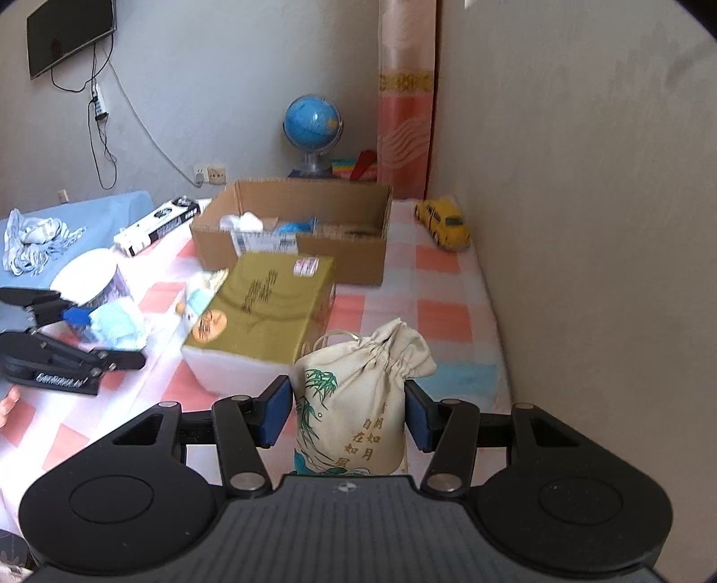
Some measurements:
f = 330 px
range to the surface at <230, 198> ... 43.9 centimetres
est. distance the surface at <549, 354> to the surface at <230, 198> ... 43.4 centimetres
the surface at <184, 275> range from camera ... 39.8 centimetres
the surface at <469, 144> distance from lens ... 46.3 centimetres
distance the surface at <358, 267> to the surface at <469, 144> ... 30.6 centimetres
